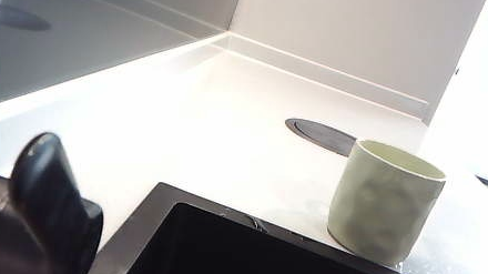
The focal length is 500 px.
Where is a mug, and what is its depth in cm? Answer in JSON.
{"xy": [384, 199], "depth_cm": 45.6}
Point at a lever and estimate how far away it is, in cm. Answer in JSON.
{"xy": [56, 217], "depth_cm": 15.6}
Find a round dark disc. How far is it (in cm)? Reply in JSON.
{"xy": [319, 135], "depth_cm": 83.5}
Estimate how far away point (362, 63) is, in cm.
132.1
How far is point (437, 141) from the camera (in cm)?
116.2
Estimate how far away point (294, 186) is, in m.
0.576
